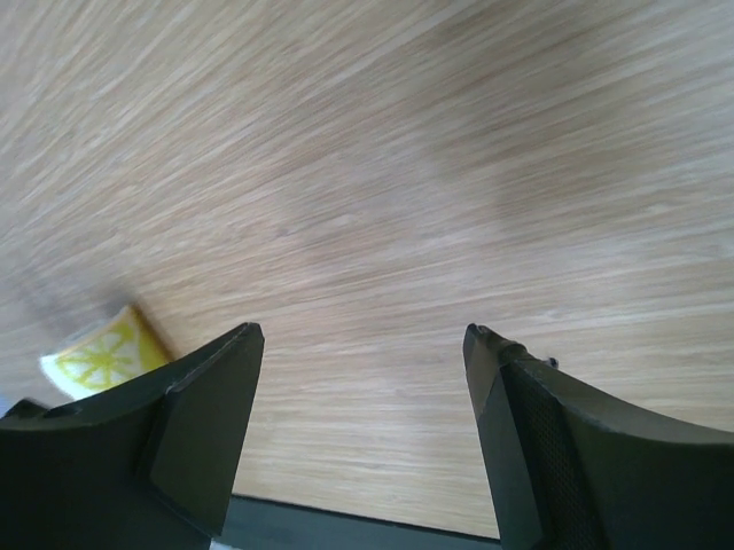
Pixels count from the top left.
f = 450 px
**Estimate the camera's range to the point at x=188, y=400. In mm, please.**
89 mm

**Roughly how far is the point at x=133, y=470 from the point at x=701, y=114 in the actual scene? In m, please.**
0.17 m

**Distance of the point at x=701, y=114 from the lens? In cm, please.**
13 cm

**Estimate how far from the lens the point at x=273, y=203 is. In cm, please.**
23 cm

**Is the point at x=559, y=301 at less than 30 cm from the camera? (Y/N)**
Y

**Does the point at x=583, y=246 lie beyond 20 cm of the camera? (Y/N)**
N

